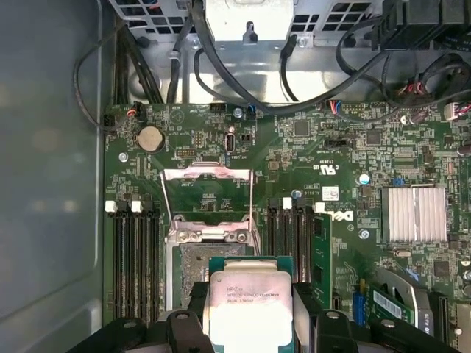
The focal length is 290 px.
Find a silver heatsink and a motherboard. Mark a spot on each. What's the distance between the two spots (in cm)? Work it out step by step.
Silver heatsink: at (414, 211), depth ≈ 22.4 cm
Motherboard: at (363, 201), depth ≈ 23.3 cm
Offset across the image ≈ 3.6 cm
Depth offset = 23.3 − 22.4 = 0.9 cm
Distance = √(offset across the image² + depth offset²) = √(3.6² + 0.9²) = 3.7 cm
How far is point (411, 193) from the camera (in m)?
0.225
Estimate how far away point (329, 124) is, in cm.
23.7
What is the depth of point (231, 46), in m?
0.165
